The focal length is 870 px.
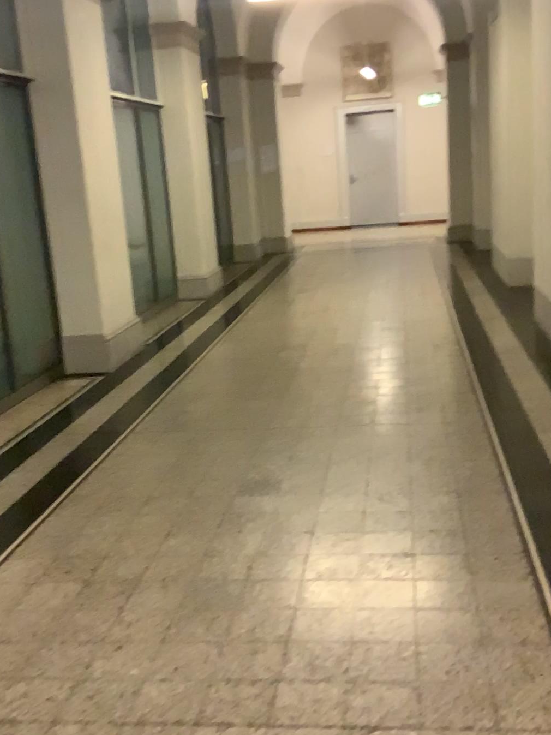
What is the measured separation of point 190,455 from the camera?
4.55m

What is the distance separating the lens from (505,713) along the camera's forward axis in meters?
2.31

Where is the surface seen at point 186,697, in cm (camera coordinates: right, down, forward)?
(-25, 94, 250)

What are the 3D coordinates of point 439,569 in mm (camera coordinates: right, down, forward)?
(589, 725, 3124)

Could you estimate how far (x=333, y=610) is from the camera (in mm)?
2891

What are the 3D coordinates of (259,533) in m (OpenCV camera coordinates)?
(-0.06, 0.67, 3.53)

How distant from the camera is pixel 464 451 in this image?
4290 mm

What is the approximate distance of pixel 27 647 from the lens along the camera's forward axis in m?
2.82

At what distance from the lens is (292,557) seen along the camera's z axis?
330cm

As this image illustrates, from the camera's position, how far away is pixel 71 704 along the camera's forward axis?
2505 mm

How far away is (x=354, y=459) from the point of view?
14.1 feet

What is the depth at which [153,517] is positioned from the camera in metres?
3.78
